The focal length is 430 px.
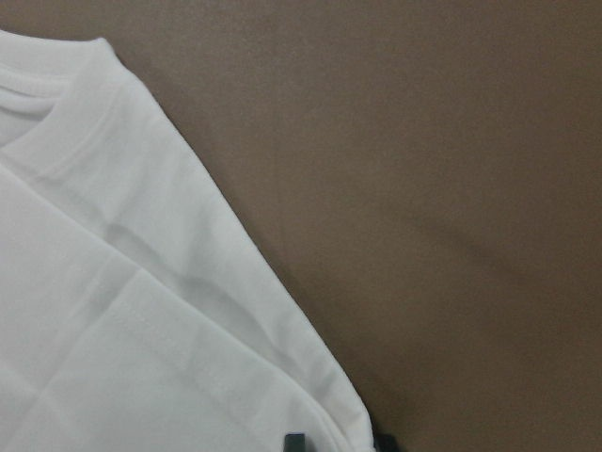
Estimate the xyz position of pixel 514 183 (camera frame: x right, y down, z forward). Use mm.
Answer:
(76, -15, 155)

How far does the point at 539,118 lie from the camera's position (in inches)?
6.15

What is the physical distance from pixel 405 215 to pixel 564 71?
0.251 feet

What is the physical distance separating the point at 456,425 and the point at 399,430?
0.02m

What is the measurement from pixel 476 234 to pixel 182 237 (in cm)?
11.2

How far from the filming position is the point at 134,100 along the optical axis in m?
0.19

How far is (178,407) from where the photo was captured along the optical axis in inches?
6.42

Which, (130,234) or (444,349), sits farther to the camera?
(130,234)

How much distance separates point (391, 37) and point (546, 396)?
141 millimetres

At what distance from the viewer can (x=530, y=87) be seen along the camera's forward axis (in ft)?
0.52

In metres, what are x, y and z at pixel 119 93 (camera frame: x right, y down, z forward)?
(-0.080, -0.057, 0.190)

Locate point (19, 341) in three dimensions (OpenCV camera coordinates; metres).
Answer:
(-0.118, 0.049, 0.181)

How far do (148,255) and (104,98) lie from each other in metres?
0.07

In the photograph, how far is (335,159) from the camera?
169 millimetres

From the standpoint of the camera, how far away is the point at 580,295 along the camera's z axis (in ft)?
0.48

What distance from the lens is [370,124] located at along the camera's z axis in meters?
0.17

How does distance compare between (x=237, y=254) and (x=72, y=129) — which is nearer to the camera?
(x=237, y=254)

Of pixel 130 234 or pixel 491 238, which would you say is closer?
pixel 491 238

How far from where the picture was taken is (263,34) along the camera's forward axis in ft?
0.59

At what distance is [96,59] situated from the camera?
0.20m

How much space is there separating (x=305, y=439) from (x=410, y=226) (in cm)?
8.4
